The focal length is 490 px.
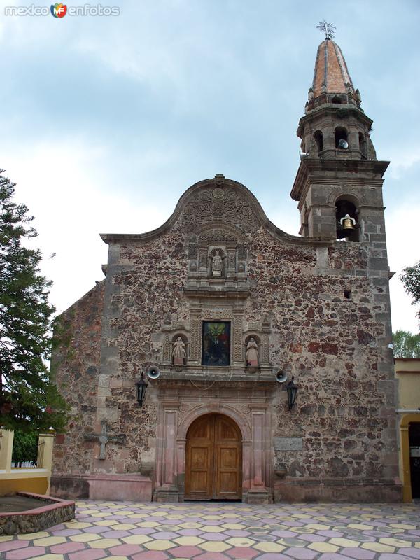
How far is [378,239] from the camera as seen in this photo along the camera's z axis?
1390cm

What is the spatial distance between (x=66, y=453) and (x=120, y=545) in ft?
19.4

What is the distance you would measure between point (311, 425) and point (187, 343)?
12.3 ft

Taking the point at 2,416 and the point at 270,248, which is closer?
the point at 2,416

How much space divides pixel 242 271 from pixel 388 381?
15.6 feet

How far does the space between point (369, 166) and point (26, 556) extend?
1283 cm

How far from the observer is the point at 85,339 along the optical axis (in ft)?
42.5

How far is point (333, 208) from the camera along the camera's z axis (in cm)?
1427

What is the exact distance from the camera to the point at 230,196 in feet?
46.0

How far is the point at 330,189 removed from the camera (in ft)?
47.4

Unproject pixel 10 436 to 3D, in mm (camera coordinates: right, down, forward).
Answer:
(-4444, 3491, 10883)

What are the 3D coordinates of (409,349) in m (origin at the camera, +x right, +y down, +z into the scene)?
(13.37, 4.66, 32.62)

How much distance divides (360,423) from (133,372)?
5919mm

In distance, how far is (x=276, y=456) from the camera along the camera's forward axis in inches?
474

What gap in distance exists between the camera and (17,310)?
8.49 meters

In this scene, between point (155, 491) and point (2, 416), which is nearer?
point (2, 416)

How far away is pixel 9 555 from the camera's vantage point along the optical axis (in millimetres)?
6207

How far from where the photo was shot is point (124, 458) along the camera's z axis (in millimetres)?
12000

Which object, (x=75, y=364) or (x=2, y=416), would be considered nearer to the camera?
(x=2, y=416)

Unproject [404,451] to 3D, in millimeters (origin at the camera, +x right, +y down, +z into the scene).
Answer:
(4916, 4333, 12297)

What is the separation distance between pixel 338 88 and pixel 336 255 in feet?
20.0
